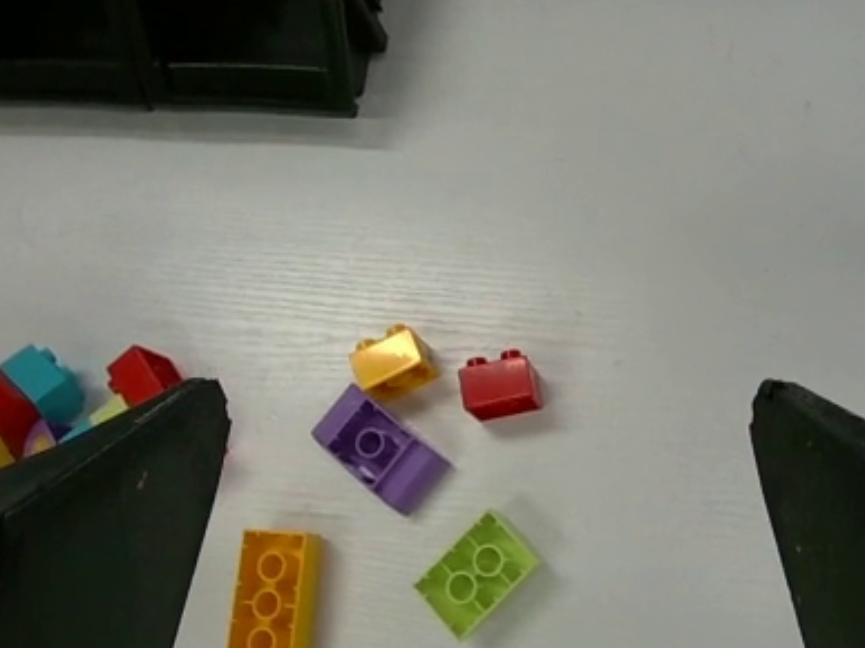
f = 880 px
Is the purple brick at column 360, row 434's width under 5.5 centimeters? (Y/N) Y
is the lime green brick at column 488, row 559 over 1.9 centimeters wide
(Y/N) Y
Need to know how long the purple brick at column 360, row 434 is before moving on. In cm, please. Reply in plain English. 6.0 centimeters.
